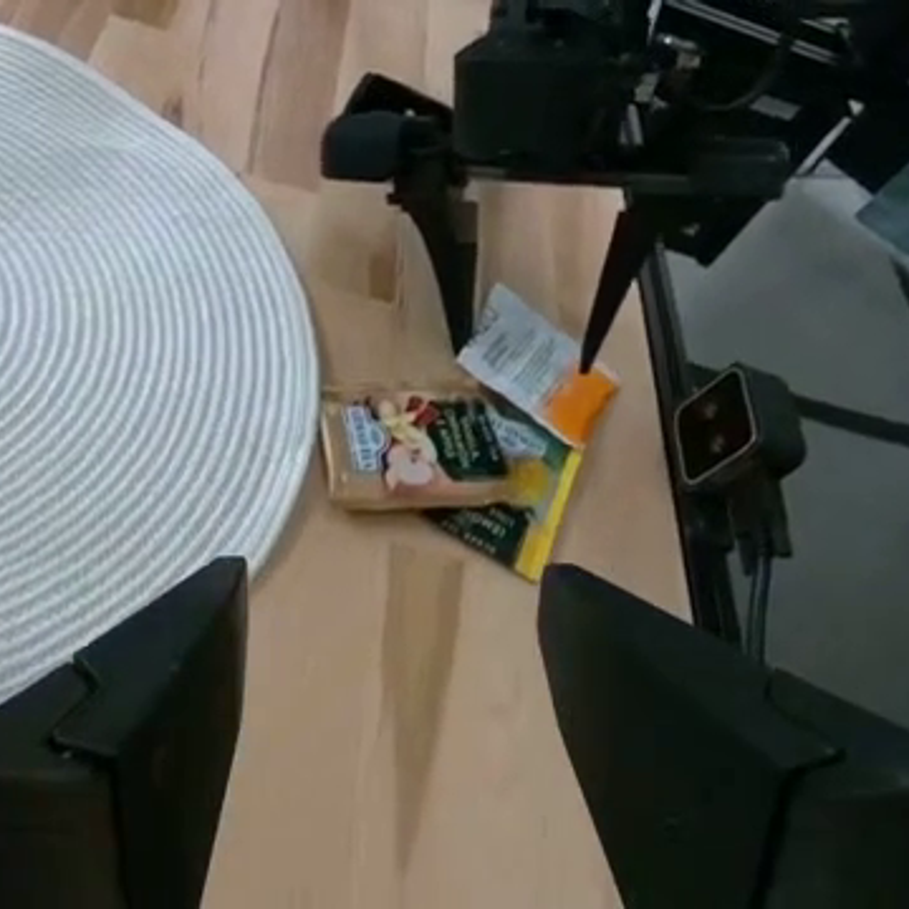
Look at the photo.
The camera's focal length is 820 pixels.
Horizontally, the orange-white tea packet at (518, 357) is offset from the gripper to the right.
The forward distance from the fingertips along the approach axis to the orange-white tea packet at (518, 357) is eleven inches.
